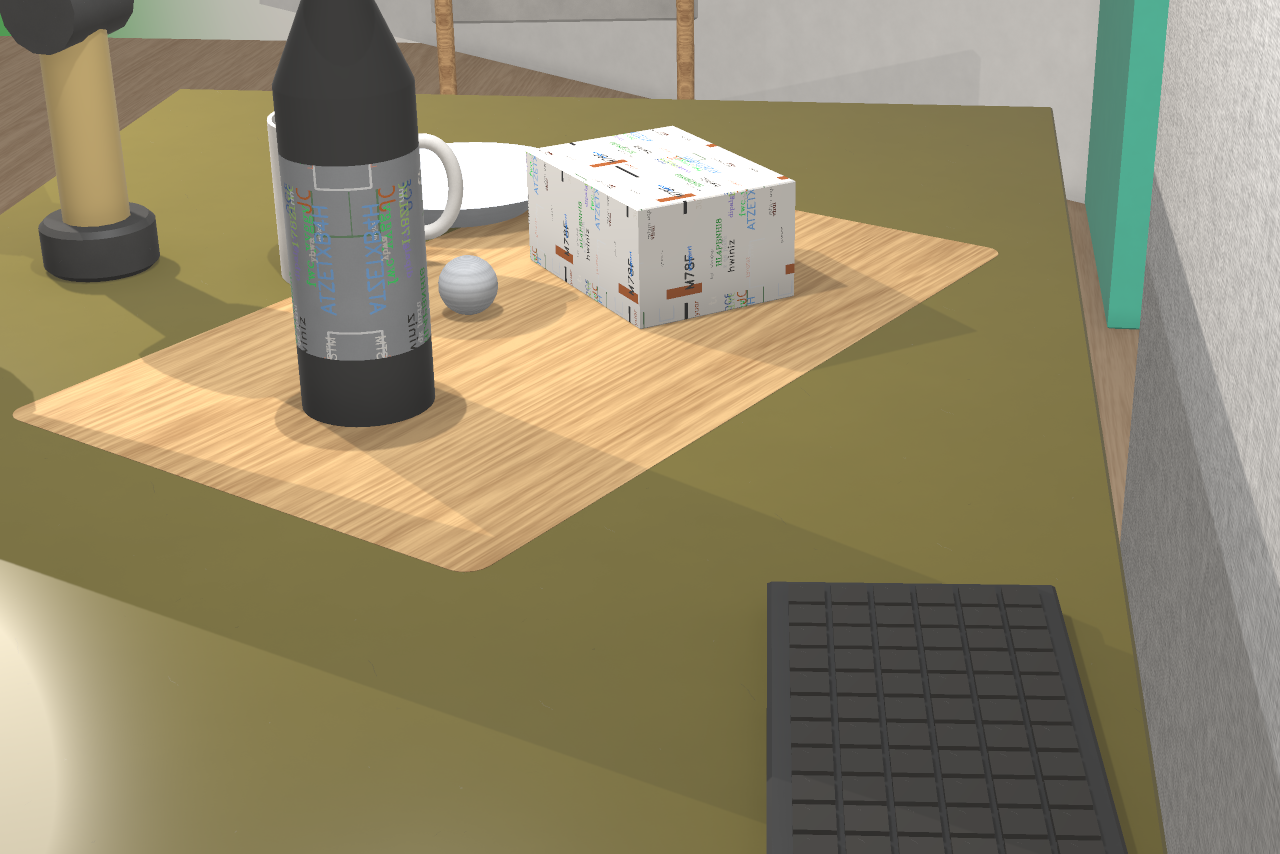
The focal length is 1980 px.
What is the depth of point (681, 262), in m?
1.228
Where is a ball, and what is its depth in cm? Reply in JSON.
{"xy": [468, 285], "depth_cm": 123.7}
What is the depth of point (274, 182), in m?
1.301
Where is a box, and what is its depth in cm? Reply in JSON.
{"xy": [661, 224], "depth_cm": 121.1}
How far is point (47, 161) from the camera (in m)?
4.750
